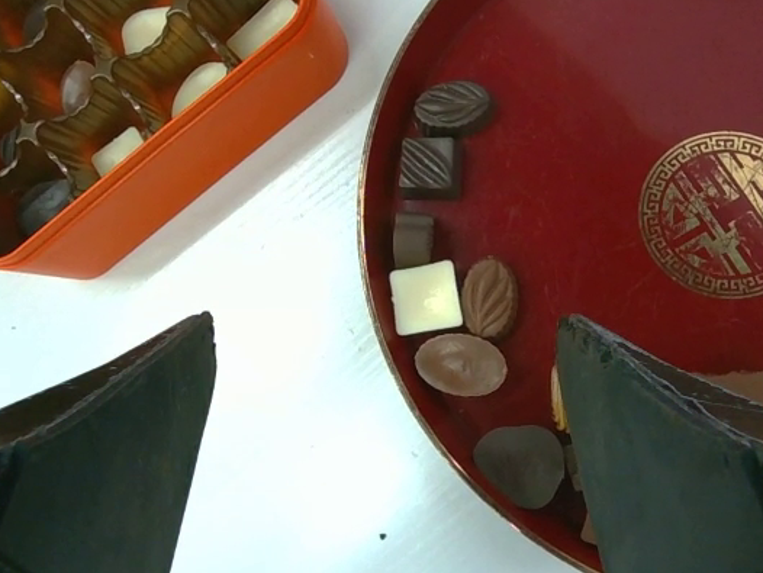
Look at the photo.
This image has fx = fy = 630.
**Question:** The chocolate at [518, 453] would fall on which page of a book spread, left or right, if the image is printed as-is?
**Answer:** right

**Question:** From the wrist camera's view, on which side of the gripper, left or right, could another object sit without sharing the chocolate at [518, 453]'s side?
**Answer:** left

